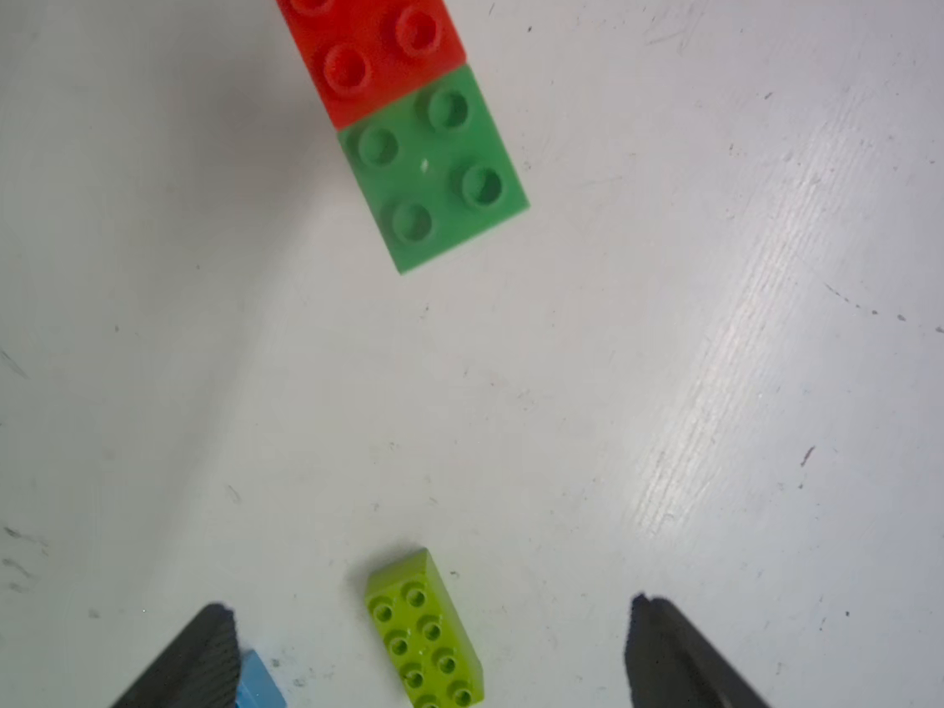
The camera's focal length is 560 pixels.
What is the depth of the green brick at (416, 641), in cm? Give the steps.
Real size ≈ 3.4 cm
Endpoints: (389, 654), (460, 621)
Size in pixels = √((460 - 389)² + (654 - 621)²) = 78 px
Distance from the camera = focal length · real size / size in pixels = 560 · 3.4 / 78 = 24.4 cm
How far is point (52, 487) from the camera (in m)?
0.27
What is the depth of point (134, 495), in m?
0.27
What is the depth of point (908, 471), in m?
0.26
